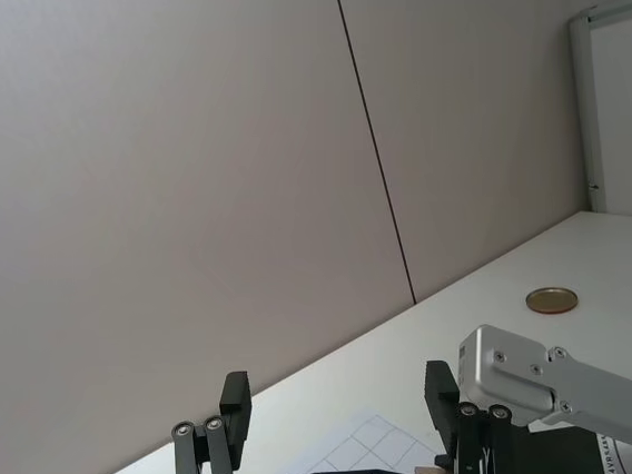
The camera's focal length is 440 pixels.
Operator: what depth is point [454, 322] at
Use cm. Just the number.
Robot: 61.6
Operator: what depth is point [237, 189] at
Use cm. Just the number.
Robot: 54.2
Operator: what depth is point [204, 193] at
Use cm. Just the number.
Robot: 52.3
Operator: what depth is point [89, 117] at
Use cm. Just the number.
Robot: 45.8
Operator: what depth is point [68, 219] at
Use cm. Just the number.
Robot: 46.0
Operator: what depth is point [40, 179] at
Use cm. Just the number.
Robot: 44.4
